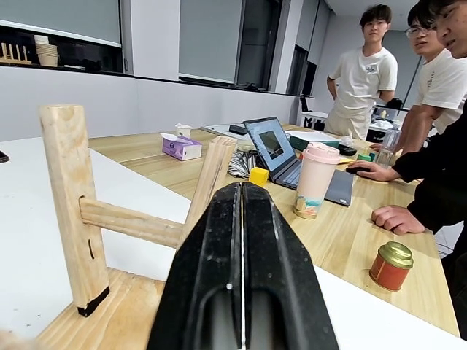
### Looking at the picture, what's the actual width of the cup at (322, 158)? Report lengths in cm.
Roughly 6.6cm

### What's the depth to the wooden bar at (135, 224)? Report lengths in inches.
Roughly 6.8in

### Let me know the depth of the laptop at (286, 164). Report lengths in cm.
Roughly 78.9cm

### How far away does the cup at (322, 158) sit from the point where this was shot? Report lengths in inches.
Roughly 18.5in

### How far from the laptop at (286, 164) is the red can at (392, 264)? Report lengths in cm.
Roughly 49.1cm

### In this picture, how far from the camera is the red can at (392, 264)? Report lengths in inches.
Roughly 13.4in

